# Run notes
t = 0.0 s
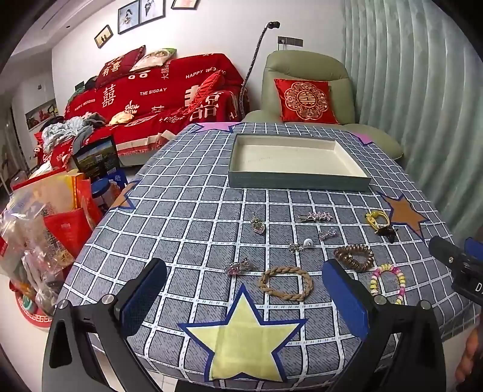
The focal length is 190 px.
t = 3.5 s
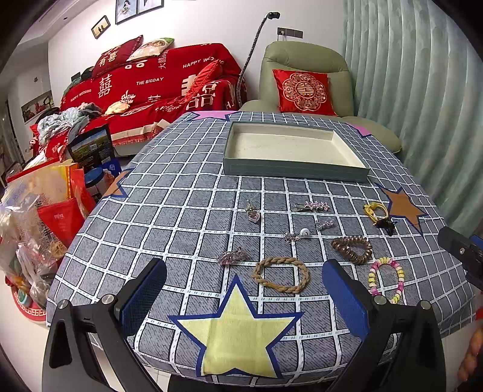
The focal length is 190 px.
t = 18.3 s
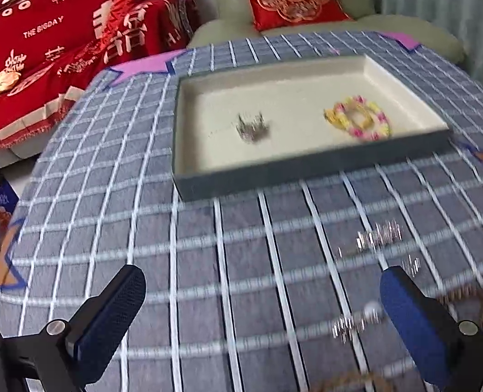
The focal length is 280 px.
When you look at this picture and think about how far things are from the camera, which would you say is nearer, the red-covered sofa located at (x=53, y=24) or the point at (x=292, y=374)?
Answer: the point at (x=292, y=374)
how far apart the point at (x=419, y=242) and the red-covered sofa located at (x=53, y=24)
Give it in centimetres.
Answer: 188.9 cm
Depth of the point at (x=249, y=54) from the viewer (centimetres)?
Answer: 48.9 cm
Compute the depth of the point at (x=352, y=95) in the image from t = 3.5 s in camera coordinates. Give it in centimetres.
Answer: 114.9 cm
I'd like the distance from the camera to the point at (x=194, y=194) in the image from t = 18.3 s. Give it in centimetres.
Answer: 24.5 cm
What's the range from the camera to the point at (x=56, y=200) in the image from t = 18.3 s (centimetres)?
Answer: 28.2 cm
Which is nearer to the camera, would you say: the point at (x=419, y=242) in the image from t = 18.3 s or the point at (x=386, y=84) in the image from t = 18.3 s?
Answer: the point at (x=419, y=242) in the image from t = 18.3 s
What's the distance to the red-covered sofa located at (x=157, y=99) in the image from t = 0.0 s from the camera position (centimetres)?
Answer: 145.2 cm
